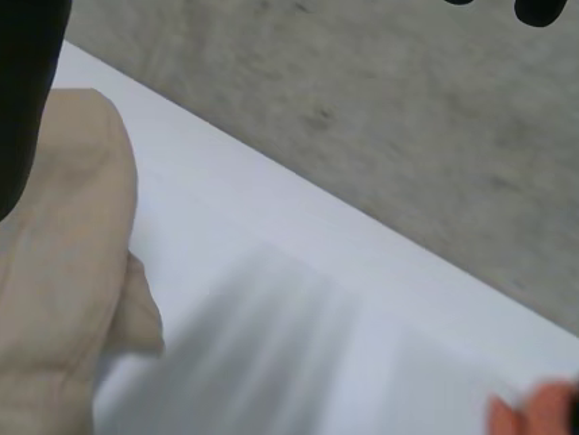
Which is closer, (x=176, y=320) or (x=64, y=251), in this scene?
(x=64, y=251)

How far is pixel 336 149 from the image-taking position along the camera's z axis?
1.974ft

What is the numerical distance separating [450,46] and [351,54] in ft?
0.33

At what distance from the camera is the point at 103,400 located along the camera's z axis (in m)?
0.27

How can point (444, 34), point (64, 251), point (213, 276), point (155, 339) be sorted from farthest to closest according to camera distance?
point (444, 34), point (213, 276), point (155, 339), point (64, 251)

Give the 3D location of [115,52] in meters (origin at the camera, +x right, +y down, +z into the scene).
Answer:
(-0.212, -0.202, 0.635)

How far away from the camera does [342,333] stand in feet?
1.31

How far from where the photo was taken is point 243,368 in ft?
1.07

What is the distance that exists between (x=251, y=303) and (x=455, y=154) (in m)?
0.30

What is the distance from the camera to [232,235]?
443 mm

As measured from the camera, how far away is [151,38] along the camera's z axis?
616 mm

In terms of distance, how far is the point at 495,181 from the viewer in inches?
22.02

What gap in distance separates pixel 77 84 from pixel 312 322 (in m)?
0.36

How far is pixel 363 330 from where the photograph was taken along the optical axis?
1.362 ft

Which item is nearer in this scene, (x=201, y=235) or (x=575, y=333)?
(x=201, y=235)

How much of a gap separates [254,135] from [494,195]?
277mm

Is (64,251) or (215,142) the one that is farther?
(215,142)

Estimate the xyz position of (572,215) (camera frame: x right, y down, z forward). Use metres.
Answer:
(0.293, -0.002, 0.547)

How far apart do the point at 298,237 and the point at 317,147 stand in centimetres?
15.0

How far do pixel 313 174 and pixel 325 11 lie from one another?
0.18 meters

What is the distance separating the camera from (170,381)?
0.966 feet

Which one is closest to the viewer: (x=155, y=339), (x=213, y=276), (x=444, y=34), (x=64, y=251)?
(x=64, y=251)

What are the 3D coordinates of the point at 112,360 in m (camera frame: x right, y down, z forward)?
(-0.093, 0.075, 0.286)
